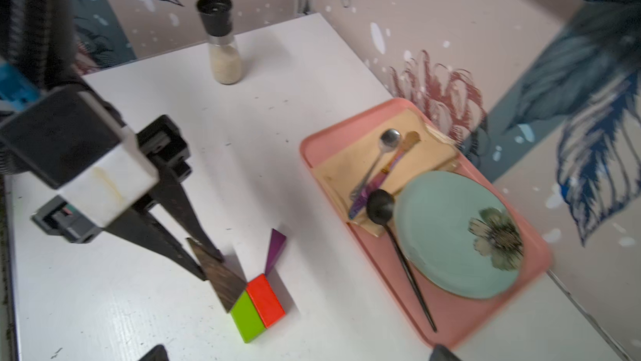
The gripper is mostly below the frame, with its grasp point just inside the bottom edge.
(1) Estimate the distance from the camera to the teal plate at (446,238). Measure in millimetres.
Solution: About 412 millimetres from the camera.
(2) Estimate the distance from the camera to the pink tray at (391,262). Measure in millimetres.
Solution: About 399 millimetres from the camera.
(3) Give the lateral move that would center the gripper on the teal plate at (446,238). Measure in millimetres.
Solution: 231 millimetres right, roughly.
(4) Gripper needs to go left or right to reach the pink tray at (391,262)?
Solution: For the pink tray at (391,262), it's right.
